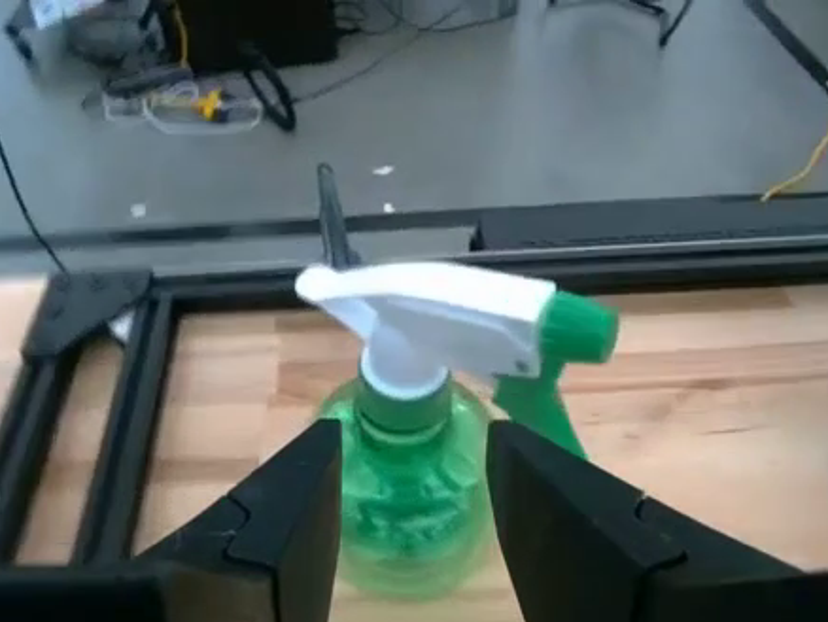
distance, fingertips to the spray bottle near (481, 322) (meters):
0.053
